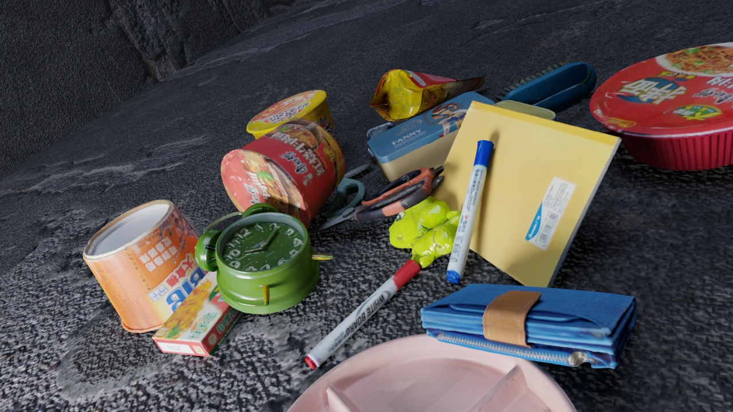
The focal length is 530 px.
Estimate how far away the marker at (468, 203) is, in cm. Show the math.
Edge pixels: (486, 140), (452, 283)
Actual span across the line of sight ≈ 14.3 cm
Span in pixels = √((486 - 452)² + (283 - 140)²) = 147 px
Depth = focal length × actual span / span in pixels = 530 × 14.3 / 147 = 51.6 cm
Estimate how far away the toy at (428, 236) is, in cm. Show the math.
Edge pixels: (459, 211), (419, 264)
Actual span across the line of sight ≈ 7.1 cm
Span in pixels = √((459 - 419)² + (264 - 211)²) = 66 px
Depth = focal length × actual span / span in pixels = 530 × 7.1 / 66 = 57.0 cm
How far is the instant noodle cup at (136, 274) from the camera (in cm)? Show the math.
Edge pixels: (109, 222), (166, 320)
Actual span across the line of sight ≈ 14.5 cm
Span in pixels = √((166 - 109)² + (320 - 222)²) = 113 px
Depth = focal length × actual span / span in pixels = 530 × 14.5 / 113 = 68.0 cm
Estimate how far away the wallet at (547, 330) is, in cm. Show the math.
Edge pixels: (421, 316), (631, 333)
Actual span across the line of sight ≈ 15.5 cm
Span in pixels = √((631 - 421)² + (333 - 316)²) = 211 px
Depth = focal length × actual span / span in pixels = 530 × 15.5 / 211 = 38.9 cm
